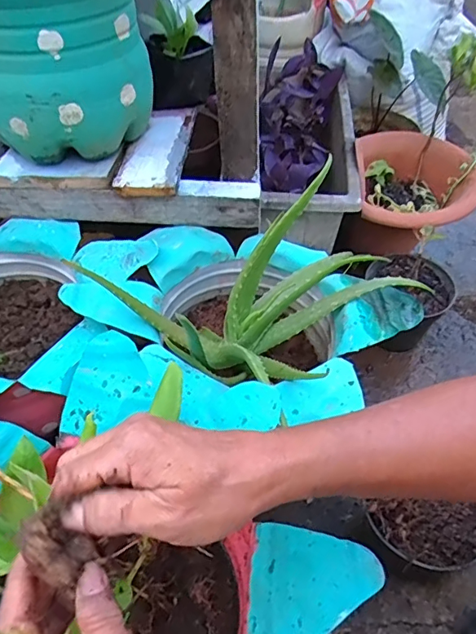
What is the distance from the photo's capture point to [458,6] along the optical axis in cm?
113.0

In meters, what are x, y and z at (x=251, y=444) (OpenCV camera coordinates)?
(0.007, 0.067, 0.263)

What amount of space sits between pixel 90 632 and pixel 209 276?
0.54 meters

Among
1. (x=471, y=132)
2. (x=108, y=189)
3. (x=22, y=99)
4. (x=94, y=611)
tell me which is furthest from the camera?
(x=471, y=132)

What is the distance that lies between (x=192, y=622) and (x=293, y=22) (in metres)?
1.10

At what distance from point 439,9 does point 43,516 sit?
4.129ft

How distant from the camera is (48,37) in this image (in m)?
0.59

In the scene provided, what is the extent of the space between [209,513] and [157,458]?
0.117 feet

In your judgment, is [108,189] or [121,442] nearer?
[121,442]

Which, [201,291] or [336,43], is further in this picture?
[336,43]

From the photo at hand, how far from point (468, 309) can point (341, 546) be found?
29.84 inches

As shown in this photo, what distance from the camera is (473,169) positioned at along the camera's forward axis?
2.913 feet

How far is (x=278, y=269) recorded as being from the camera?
0.73 meters

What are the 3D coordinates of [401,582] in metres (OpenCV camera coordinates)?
(0.205, 0.333, 0.629)

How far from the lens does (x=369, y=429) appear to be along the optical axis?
0.907 feet

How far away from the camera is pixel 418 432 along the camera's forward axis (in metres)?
0.28

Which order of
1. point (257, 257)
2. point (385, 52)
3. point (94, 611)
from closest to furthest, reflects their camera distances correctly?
point (94, 611)
point (257, 257)
point (385, 52)

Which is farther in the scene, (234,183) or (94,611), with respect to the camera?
(234,183)

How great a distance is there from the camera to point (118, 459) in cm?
24.0

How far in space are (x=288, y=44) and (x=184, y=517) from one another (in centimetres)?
112.8

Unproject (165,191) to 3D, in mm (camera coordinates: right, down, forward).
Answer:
(-101, -176, 699)

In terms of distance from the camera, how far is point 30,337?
695 mm

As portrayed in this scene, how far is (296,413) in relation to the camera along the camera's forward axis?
533 millimetres
